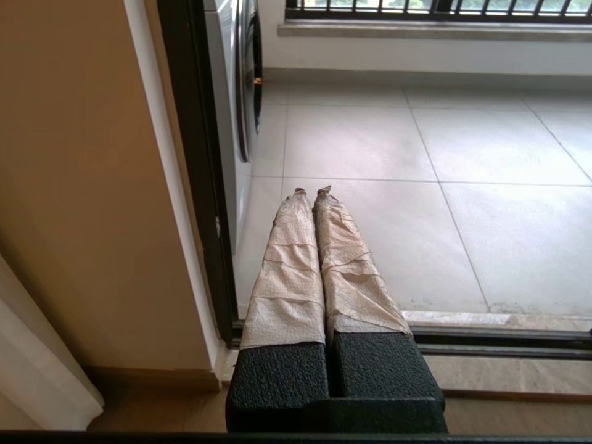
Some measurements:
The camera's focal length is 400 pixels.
the spot at 316,56 distance from lens: 7 ft
the spot at 382,108 distance from lens: 6 ft
the spot at 462,278 distance from lens: 4 ft
the spot at 544,364 distance from lens: 3 ft
the spot at 451,198 distance from lens: 5 ft
